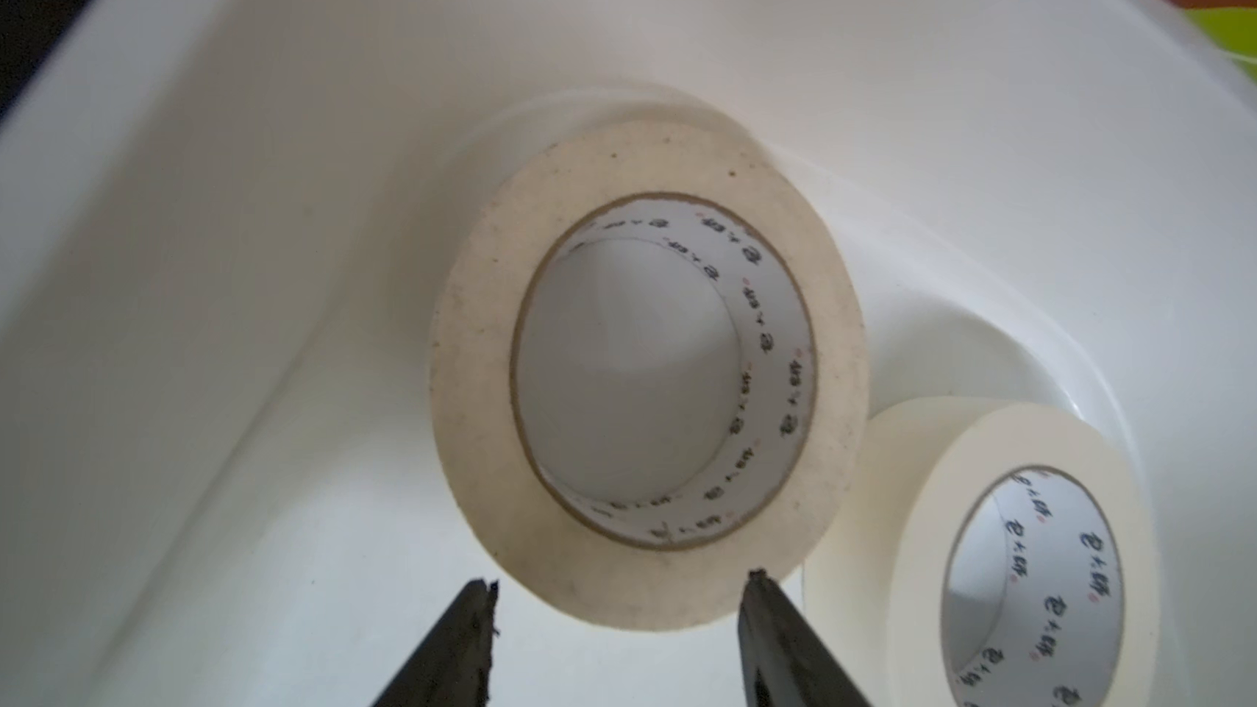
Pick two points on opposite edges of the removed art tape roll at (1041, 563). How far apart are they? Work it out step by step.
Actual span ≈ 11.9 cm
Edges: (805, 588), (1158, 588)
Span in the image = 1158 − 805 = 353 px
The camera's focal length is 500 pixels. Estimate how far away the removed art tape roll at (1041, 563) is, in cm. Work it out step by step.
Distance = focal length × actual span ÷ span in the image = 500 × 11.9 ÷ 353 = 16.9 cm
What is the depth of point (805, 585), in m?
0.168
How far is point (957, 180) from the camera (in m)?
0.144
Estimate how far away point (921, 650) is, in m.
0.136
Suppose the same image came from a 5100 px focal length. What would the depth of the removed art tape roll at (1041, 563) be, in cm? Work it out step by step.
Distance = focal length × actual span ÷ span in the image = 5100 × 11.9 ÷ 353 = 171.9 cm
